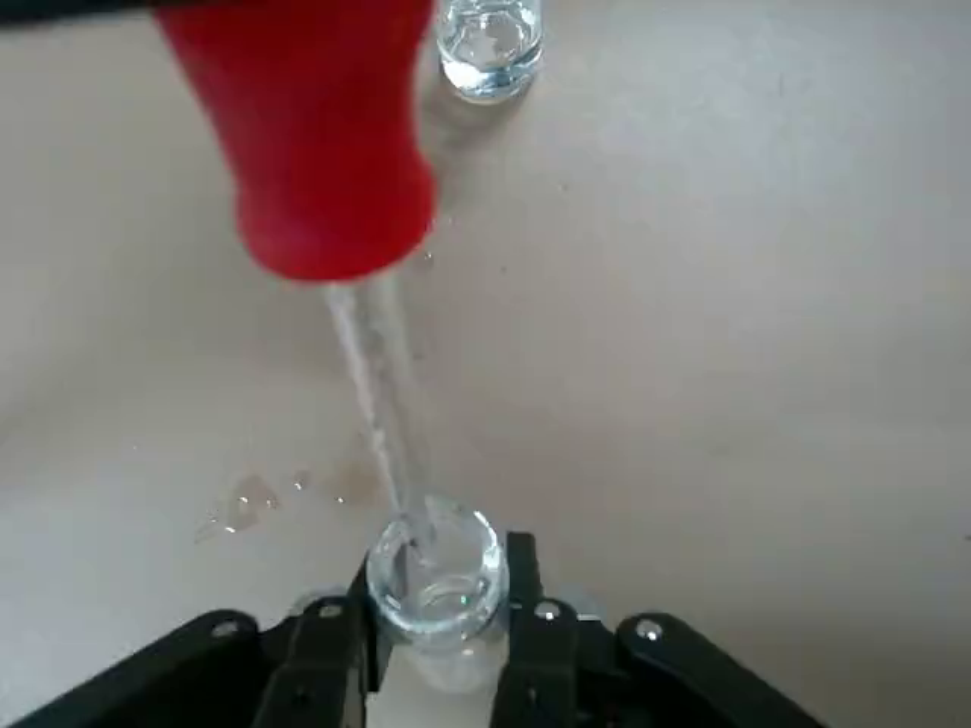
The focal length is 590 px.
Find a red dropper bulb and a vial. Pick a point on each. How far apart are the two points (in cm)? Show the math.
Red dropper bulb: at (301, 82), depth ≈ 5.2 cm
Vial: at (490, 38), depth ≈ 32.2 cm
Offset in the image plane ≈ 15.9 cm
Depth offset = 32.2 - 5.2 = 27.0 cm
Straight-line distance = sqrt(offset in the image plane^2 + depth offset^2) = sqrt(15.9^2 + 27.0^2) = 31.3 cm
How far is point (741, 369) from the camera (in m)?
0.293
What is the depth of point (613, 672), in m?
0.098
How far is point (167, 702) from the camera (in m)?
0.090
